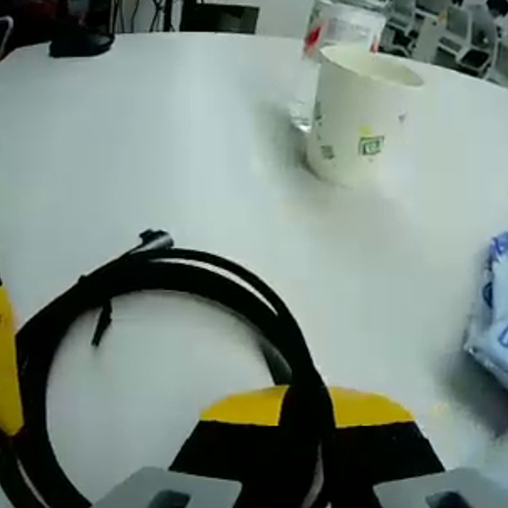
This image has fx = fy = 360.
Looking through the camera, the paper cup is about 7.8 in away.
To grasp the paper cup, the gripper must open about 2.3 in.
